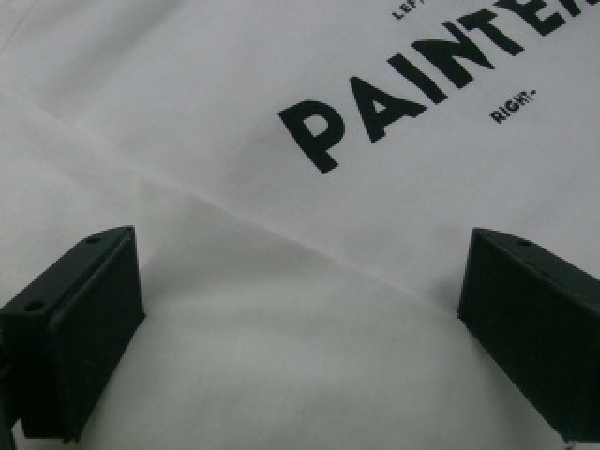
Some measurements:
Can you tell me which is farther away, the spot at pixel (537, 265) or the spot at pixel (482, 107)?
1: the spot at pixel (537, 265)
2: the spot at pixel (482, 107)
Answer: 2
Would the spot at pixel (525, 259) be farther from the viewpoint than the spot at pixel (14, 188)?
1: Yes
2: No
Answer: 2
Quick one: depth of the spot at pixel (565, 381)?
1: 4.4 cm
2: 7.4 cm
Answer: 2
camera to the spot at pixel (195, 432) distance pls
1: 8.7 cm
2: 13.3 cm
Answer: 1
